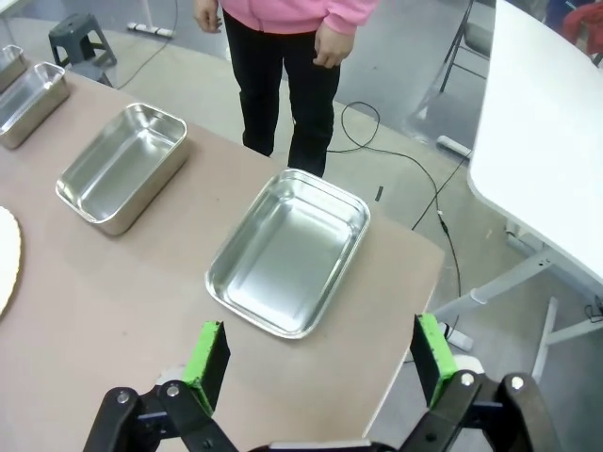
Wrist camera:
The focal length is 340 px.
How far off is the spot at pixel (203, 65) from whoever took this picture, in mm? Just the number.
1901

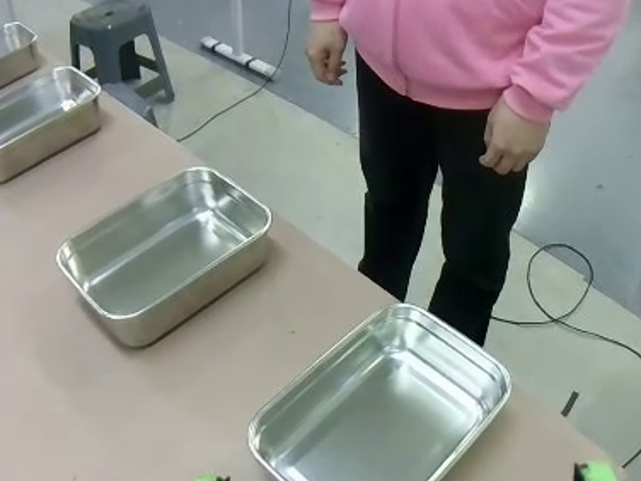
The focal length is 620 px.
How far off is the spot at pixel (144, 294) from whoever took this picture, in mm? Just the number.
572

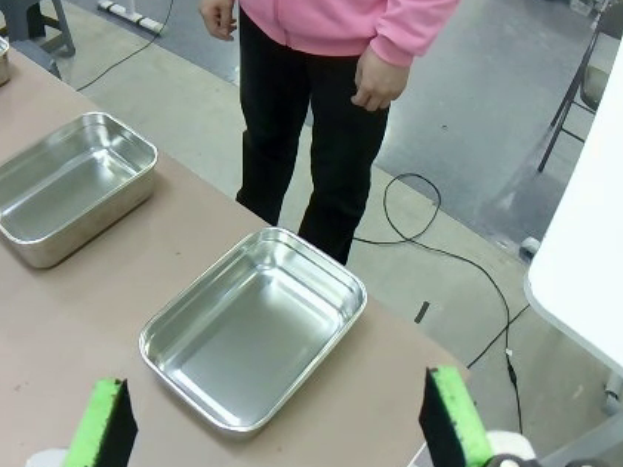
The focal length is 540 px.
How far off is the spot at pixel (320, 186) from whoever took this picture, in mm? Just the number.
1278

